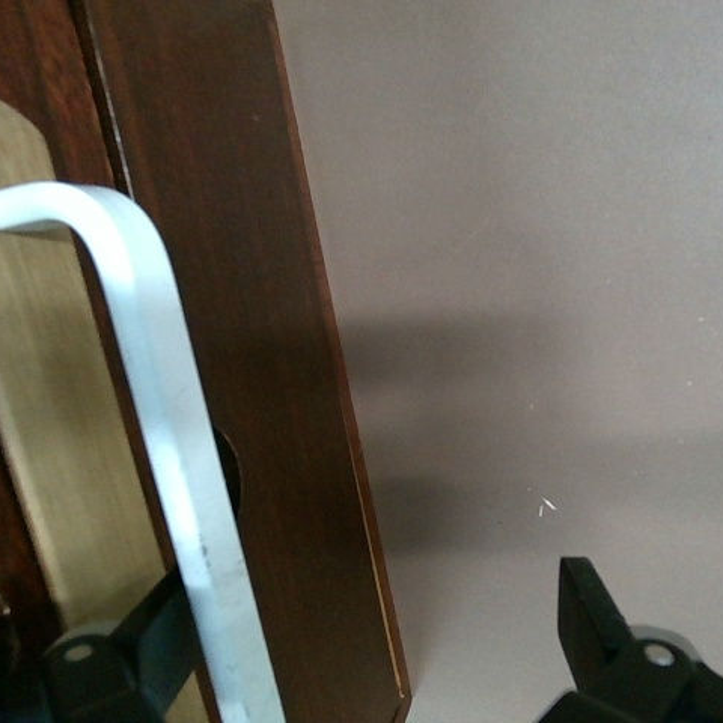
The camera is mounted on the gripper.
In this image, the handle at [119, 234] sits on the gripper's left.
